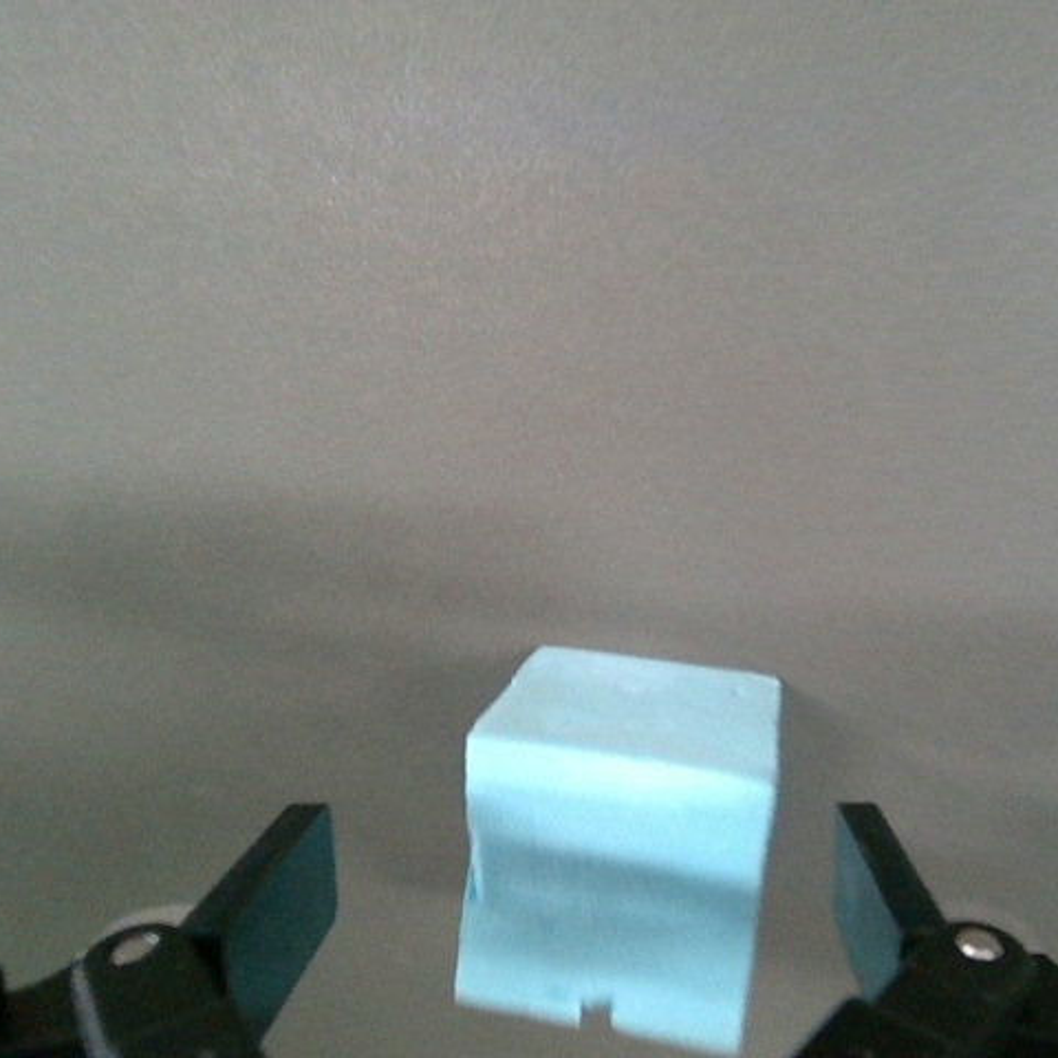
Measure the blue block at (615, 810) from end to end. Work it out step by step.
True size ≈ 7.4 cm
Edges: (589, 1005), (636, 660)
Apparent size = sqrt((636 - 589)^2 + (1005 - 660)^2) = 348 px
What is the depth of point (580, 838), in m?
0.159
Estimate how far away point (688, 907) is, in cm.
15.8
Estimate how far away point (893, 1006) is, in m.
0.089
